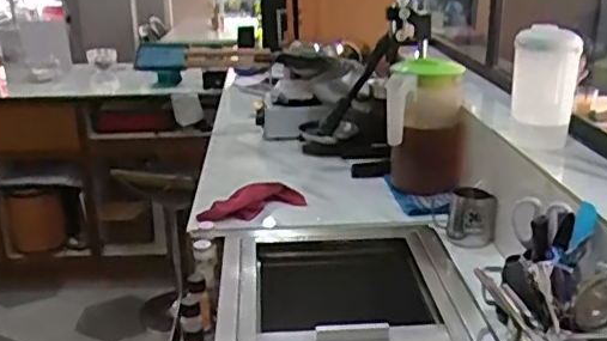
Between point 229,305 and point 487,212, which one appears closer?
point 229,305

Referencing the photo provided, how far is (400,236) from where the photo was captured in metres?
1.383

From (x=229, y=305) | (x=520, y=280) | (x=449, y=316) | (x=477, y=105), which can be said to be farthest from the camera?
(x=477, y=105)

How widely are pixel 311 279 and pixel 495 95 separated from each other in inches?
36.24

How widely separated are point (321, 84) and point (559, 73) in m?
1.064

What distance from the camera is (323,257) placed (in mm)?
1371

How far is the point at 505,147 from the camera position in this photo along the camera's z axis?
1380 mm

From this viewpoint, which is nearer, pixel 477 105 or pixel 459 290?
pixel 459 290

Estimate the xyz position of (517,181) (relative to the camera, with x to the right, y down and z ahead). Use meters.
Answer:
(0.437, 0.022, 1.368)

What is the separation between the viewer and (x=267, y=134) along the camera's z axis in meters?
2.327

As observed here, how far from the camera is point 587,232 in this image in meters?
0.923

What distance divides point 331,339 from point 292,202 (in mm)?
614

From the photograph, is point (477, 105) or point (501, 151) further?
point (477, 105)

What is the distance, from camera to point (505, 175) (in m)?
1.381

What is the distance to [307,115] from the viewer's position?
2.334 m

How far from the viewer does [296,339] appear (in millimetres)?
1010

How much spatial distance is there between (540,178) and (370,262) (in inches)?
14.78

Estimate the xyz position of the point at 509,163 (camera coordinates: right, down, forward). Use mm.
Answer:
(422, -15, 1376)

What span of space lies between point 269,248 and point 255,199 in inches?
8.13

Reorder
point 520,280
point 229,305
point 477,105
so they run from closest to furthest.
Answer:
point 520,280, point 229,305, point 477,105

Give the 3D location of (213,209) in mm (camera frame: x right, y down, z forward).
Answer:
(-198, 87, 1469)

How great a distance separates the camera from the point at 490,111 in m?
1.958

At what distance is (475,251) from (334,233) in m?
0.286
